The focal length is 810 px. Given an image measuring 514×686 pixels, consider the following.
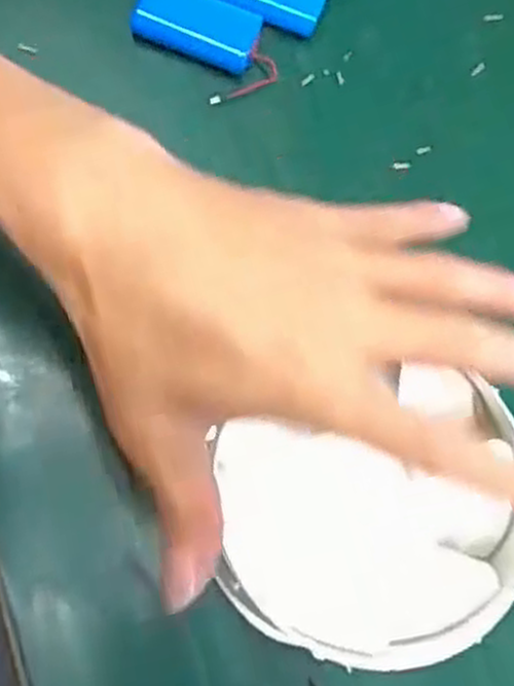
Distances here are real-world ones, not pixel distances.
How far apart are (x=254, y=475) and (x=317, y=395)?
8.8cm

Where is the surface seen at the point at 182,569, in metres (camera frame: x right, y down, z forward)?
(-0.024, 0.065, 0.259)

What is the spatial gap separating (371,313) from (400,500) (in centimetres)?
10.4

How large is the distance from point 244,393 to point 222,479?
86mm

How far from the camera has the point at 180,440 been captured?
249mm

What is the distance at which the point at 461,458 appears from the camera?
0.844ft

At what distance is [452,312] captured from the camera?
26.9cm

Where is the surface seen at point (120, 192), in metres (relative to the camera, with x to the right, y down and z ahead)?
(-0.039, -0.043, 0.228)

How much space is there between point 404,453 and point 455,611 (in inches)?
3.75

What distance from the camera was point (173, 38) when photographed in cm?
41.8

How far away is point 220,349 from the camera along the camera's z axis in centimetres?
23.6

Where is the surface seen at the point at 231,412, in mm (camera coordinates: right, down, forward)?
(-8, 19, 245)

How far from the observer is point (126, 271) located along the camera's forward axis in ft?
0.74

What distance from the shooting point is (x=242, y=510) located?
0.32 metres

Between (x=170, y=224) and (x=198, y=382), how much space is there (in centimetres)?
4.5

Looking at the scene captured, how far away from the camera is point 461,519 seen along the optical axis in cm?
33.0

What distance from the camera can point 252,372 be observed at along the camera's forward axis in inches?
9.44

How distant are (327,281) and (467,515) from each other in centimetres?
12.5
